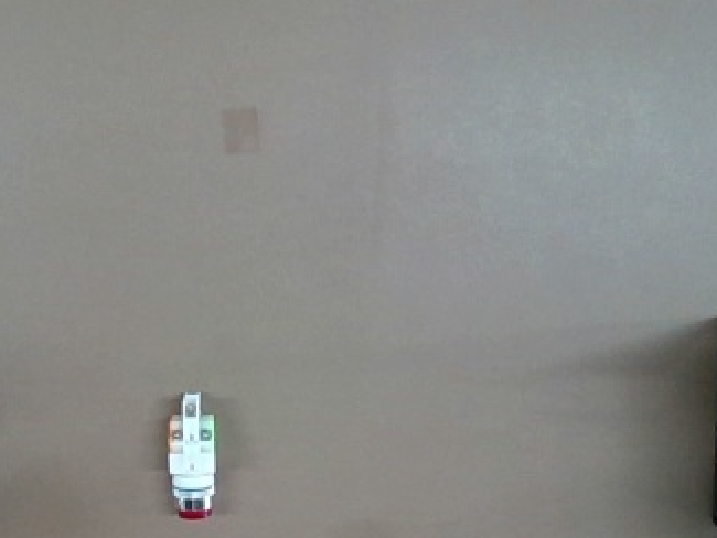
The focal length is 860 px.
[request] Guess how far the surface at (x=415, y=523) is from the lens. Roughly is fine. Don't use digits.
[reply] Sixty-one centimetres
[request] how far between the surface at (x=546, y=495) and the surface at (x=415, y=523)
Roughly is fine. Don't use digits.
[reply] Ten centimetres
[request] How far is the surface at (x=437, y=168) to the surface at (x=627, y=318)? Roughly is fine. Don't use digits.
[reply] Seventeen centimetres
[request] At what distance from the camera does the surface at (x=627, y=318) appear? Roughly is fine. Don't use digits.
[reply] Sixty-three centimetres
[request] What depth would a depth sensor at the camera report for the surface at (x=290, y=349)? Roughly is fine. Don't use digits.
[reply] Fifty-nine centimetres
[request] Let me check the distance from the surface at (x=290, y=349) to the surface at (x=118, y=459). Roughly is fine. Don't use digits.
[reply] Fourteen centimetres
[request] Is the separation between the surface at (x=437, y=168) and the camera under 120 centimetres? True or false?
[reply] True
